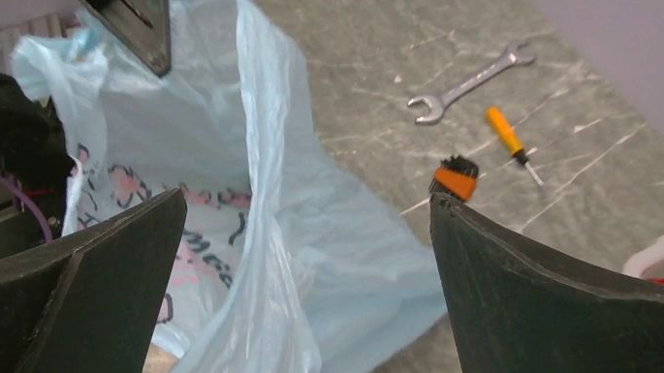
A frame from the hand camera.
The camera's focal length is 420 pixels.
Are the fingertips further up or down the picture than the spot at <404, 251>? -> up
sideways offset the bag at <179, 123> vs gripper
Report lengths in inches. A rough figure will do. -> left: 4 in
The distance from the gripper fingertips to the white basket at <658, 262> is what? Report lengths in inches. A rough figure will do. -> 16 in
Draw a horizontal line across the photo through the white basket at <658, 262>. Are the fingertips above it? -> yes
